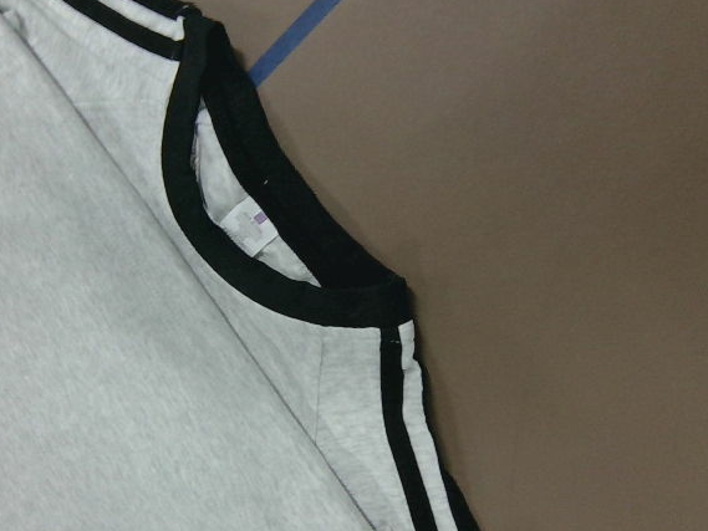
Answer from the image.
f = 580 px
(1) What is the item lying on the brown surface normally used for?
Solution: It is normally worn as clothing on the upper body.
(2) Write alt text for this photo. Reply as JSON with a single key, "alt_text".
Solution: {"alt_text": "A light grey shirt with a black neckband and black shoulder stripes lying on a plain brown surface, with a blue strip near the top."}
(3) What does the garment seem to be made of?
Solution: It seems to be made of a soft knit fabric, such as cotton jersey.
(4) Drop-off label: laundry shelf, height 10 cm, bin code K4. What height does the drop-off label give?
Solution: The label gives a height of 10 cm.
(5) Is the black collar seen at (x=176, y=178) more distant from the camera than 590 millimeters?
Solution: no
